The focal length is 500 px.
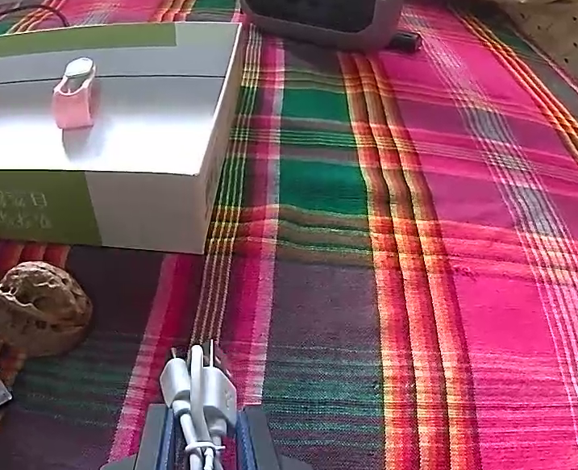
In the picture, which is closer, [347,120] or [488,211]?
[488,211]

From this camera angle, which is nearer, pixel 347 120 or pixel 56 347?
pixel 56 347

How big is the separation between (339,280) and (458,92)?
19.4 cm

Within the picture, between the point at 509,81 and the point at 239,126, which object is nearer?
the point at 239,126

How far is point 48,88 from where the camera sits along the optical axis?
266 millimetres

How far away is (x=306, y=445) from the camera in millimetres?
127

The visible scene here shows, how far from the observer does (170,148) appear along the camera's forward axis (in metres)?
0.222

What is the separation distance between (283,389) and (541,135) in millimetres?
238

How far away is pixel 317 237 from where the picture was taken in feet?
0.618

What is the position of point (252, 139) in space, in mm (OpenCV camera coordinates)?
(-16, -46, 234)

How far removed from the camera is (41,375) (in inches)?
5.25

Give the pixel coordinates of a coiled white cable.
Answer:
[203, 441]

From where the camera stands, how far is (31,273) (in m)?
0.129

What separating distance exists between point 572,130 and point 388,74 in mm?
132

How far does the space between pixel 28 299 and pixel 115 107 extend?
150 mm

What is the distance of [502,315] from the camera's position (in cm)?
16.9

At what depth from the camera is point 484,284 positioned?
0.586 feet

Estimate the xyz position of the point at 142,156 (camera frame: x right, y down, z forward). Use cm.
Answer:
(-6.5, -3.7, 21.7)
